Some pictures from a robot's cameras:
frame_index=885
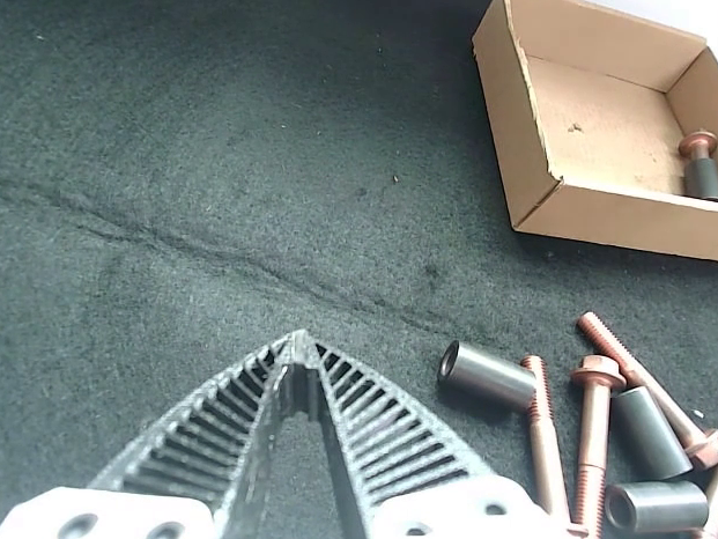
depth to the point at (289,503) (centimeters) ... 16.8
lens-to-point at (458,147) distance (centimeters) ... 28.2
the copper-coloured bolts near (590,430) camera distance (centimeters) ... 21.4
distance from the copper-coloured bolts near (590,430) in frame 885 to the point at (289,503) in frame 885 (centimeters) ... 12.3
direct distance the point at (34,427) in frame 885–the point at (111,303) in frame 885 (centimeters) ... 4.5
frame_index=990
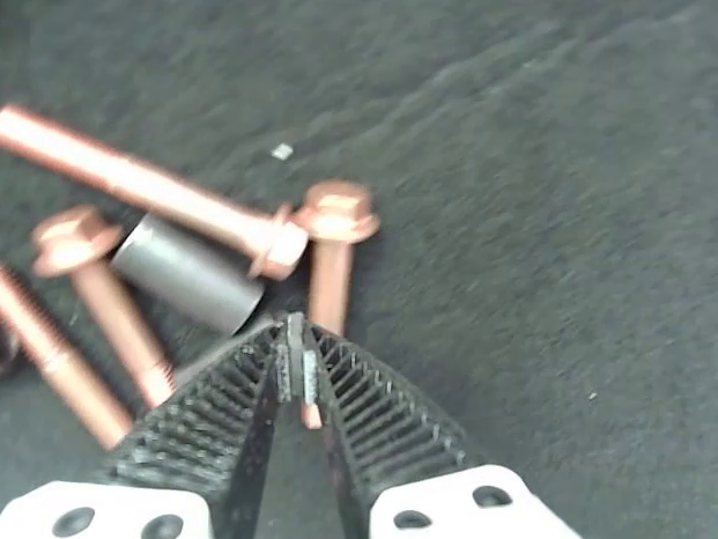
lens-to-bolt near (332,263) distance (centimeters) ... 15.2
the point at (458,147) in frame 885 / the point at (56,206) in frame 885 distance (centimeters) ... 19.2
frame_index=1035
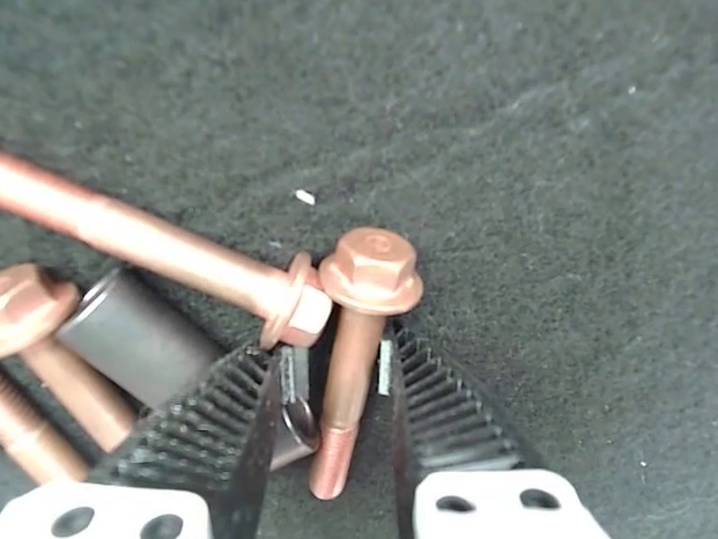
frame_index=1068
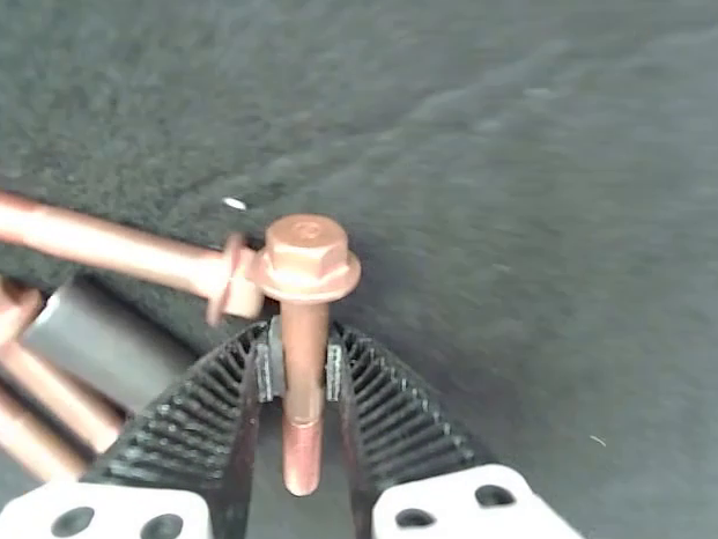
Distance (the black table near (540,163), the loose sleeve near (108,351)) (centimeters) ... 11.5
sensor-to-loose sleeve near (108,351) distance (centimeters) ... 13.3
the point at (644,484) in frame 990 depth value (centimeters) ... 18.8
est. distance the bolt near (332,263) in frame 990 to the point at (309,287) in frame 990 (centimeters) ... 1.5
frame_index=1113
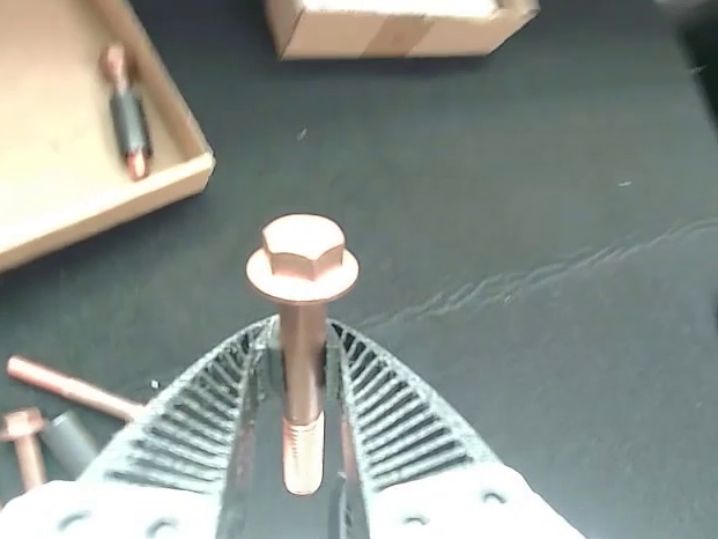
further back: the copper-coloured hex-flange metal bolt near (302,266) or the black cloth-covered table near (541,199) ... black cloth-covered table
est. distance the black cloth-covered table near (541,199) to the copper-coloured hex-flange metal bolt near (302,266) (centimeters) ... 35.6
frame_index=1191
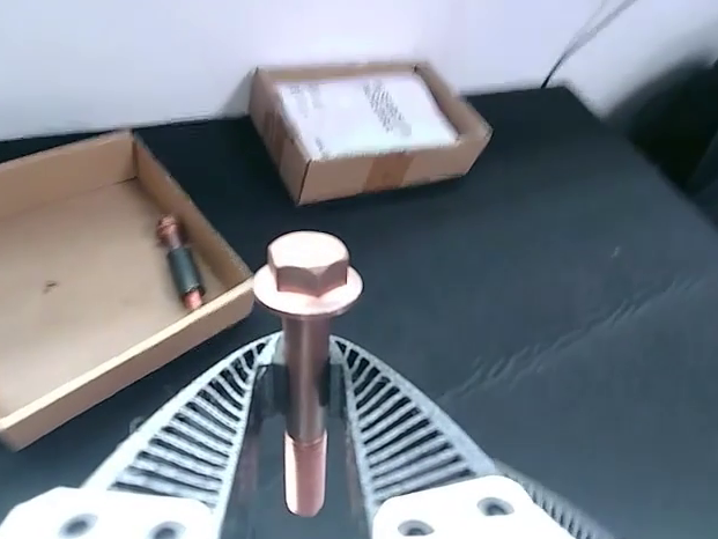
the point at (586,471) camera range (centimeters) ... 42.0
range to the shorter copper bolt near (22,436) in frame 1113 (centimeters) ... 24.0
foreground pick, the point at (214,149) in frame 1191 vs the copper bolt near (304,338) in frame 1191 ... copper bolt near (304,338) in frame 1191
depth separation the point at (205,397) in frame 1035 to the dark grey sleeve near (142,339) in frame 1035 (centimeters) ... 2.3
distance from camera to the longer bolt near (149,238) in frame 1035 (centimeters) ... 12.1
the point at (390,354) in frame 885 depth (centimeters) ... 20.7
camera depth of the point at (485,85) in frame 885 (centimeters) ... 31.1
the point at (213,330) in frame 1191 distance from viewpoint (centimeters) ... 36.6
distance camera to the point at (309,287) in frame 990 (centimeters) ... 16.3
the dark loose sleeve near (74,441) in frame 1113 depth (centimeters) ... 25.1
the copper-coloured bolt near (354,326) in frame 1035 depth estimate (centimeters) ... 12.3
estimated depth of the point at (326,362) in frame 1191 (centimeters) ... 12.2
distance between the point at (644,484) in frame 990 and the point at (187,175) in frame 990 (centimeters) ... 18.5
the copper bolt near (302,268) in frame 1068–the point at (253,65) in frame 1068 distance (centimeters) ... 4.6
